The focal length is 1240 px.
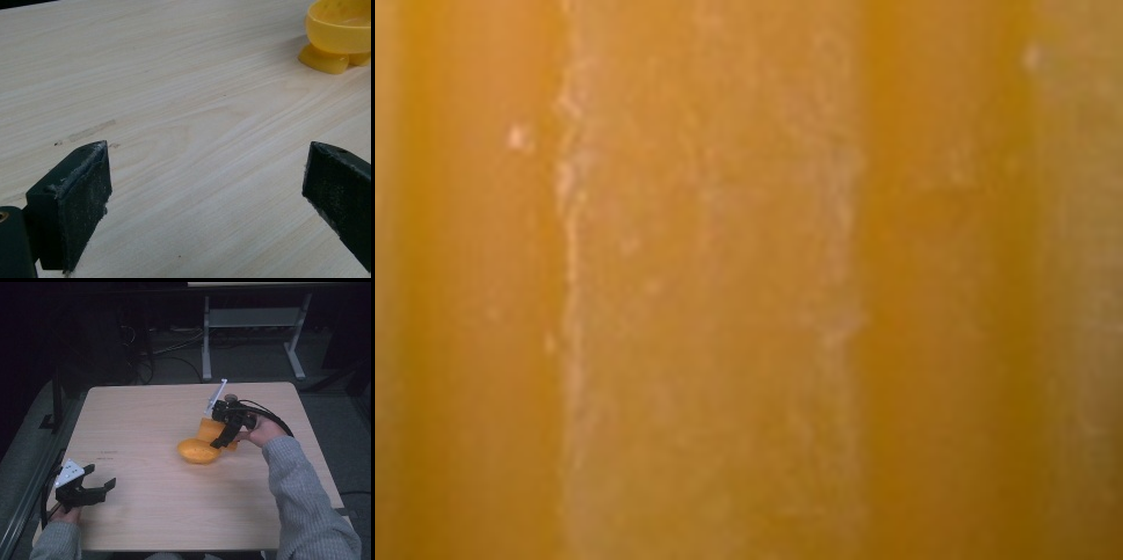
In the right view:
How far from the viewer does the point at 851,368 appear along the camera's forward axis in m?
0.079

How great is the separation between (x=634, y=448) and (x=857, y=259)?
0.018m

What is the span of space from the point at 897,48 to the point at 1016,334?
1.9 cm

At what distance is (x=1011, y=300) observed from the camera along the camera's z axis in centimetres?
8.0

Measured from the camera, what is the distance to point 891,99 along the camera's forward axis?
7.9cm

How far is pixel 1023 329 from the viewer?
0.264 feet

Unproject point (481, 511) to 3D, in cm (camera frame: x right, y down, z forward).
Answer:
(-1.7, 1.4, 7.6)

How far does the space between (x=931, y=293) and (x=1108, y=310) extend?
0.011m

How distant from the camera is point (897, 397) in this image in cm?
8.0

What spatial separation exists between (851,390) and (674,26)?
0.025 metres

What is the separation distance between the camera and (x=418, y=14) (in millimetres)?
75

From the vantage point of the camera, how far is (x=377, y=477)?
0.076 meters

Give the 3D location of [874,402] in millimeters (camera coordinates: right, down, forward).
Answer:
(7, 8, 80)

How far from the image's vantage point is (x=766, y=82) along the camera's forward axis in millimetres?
77

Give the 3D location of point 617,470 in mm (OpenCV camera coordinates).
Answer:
(-8, 12, 76)

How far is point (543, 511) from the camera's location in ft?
0.251
